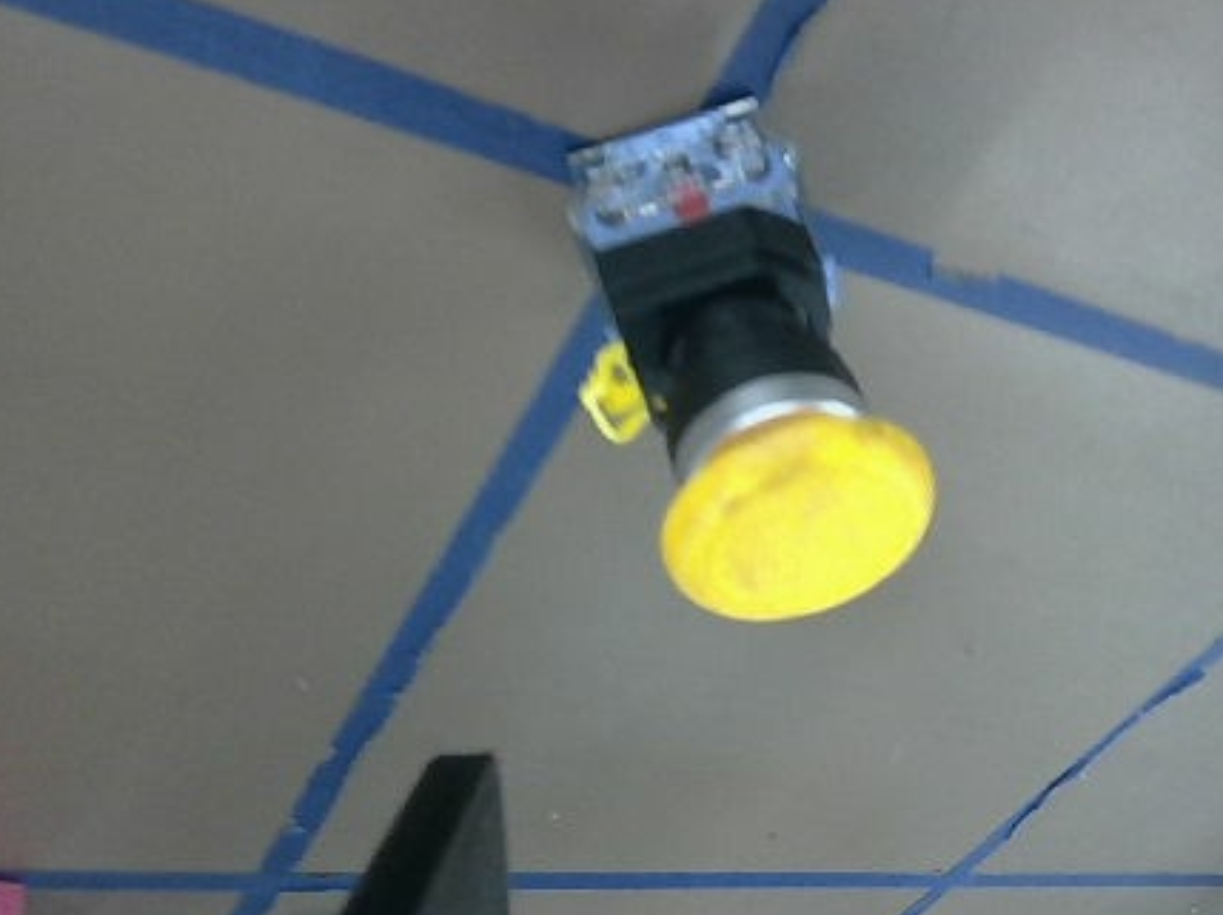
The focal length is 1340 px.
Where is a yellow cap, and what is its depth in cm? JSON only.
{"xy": [811, 503], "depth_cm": 17.0}
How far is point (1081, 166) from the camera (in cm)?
24.6
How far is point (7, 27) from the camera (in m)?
0.17
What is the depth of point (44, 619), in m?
0.26
